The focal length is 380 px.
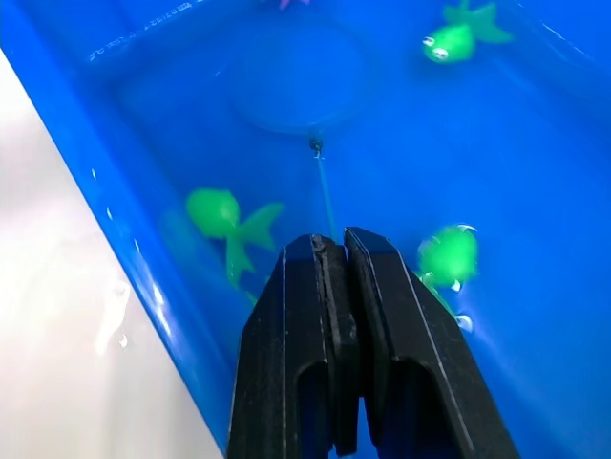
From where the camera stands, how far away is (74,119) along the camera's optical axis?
0.333ft

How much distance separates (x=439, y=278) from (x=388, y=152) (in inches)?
2.23

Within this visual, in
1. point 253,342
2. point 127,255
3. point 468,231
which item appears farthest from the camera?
point 468,231

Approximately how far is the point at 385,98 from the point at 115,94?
0.123m

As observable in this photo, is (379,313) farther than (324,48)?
No

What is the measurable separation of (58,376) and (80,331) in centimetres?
2.0

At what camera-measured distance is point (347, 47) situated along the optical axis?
0.568ft

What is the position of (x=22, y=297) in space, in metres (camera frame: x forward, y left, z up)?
(0.174, 0.133, -0.034)

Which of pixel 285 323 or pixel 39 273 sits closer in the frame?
pixel 285 323

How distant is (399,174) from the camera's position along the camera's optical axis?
6.14 inches

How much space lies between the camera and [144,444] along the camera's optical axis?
0.477 feet

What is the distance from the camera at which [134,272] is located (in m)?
0.088

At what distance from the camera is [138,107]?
0.559ft

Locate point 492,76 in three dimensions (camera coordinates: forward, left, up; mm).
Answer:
(172, -86, 69)

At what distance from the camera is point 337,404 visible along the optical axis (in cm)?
6.2

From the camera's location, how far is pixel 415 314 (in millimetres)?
62

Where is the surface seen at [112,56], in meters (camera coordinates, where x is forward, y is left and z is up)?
(0.170, 0.088, 0.077)

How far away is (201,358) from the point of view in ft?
0.265

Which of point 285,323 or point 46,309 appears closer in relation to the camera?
point 285,323

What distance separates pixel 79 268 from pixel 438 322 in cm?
17.0

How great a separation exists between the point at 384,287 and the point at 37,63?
0.115 metres

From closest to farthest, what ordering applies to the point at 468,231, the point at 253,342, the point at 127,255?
1. the point at 253,342
2. the point at 127,255
3. the point at 468,231

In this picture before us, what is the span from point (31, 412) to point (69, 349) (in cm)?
2.7
